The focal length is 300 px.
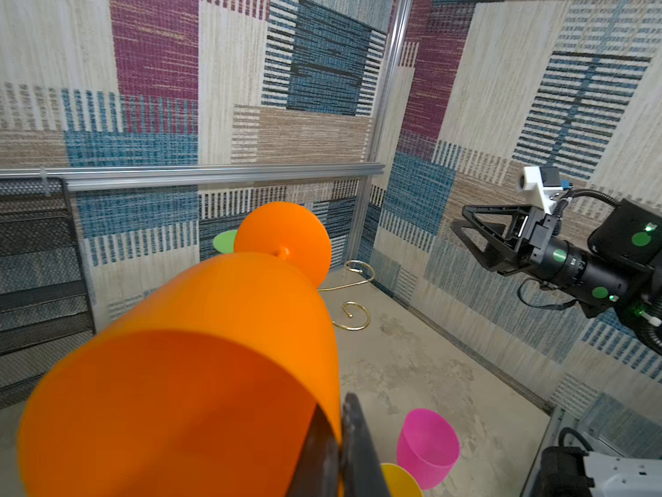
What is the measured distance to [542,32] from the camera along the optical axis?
0.616m

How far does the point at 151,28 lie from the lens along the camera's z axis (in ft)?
1.631

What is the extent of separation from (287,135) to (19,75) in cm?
48.0

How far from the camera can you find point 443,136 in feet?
2.710

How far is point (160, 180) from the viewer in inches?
22.29

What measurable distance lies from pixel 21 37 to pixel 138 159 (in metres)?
0.209

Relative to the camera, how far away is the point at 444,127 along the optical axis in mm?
820

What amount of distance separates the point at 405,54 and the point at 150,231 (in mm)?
814

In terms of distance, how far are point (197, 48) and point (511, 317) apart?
0.930 meters

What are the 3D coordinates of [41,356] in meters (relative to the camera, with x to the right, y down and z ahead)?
(-0.540, 0.187, 0.579)

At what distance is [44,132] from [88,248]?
0.209 meters

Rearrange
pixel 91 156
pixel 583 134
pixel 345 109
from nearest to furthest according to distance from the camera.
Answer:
1. pixel 91 156
2. pixel 583 134
3. pixel 345 109

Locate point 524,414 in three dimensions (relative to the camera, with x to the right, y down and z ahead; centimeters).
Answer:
(46.4, 36.9, 72.3)

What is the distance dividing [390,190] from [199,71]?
635 millimetres

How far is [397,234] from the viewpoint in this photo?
1.016 m

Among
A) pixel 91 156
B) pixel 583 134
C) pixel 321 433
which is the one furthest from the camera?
pixel 583 134

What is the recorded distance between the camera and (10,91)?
0.431 metres

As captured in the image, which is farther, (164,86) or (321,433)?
(164,86)

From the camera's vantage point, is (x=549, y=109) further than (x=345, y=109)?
No

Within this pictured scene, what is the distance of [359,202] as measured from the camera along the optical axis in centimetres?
108.4

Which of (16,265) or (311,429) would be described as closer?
(311,429)

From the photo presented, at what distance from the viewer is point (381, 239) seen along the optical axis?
1075 millimetres

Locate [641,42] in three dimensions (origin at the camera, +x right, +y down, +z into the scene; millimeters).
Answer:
(563, -347, 520)
